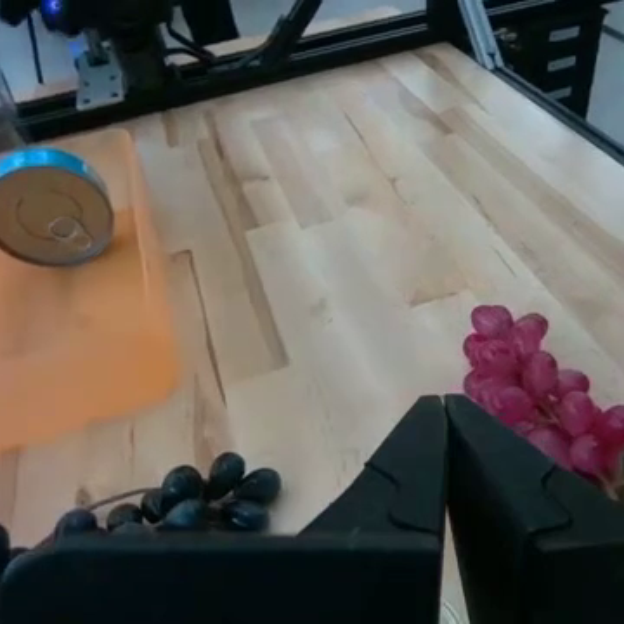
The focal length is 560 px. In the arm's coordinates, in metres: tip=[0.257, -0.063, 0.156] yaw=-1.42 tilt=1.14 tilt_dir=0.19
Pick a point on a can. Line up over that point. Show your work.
Can: at (49, 207)
Where the gripper would land: below the picture
Gap right in the picture ≈ -0.276 m
Gap up in the picture ≈ 0.285 m
Picture right, in the arm's axes = (cos(yaw), sin(yaw)) = (cos(-1.42), sin(-1.42)) = (0.150, -0.989)
Picture up, in the arm's axes = (-sin(yaw), cos(yaw)) = (0.989, 0.150)
Move = gap right × picture right + gap up × picture up = -0.276 × (0.150, -0.989) + 0.285 × (0.989, 0.150) = (0.240, 0.316) m
Target = tip + move = (0.257, -0.063) + (0.240, 0.316) = (0.497, 0.253) m
Length of the move = √(0.240² + 0.316²) = 0.397 m
Already lined up (within 0.02 m)? 0.397 ≥ 0.02, so no
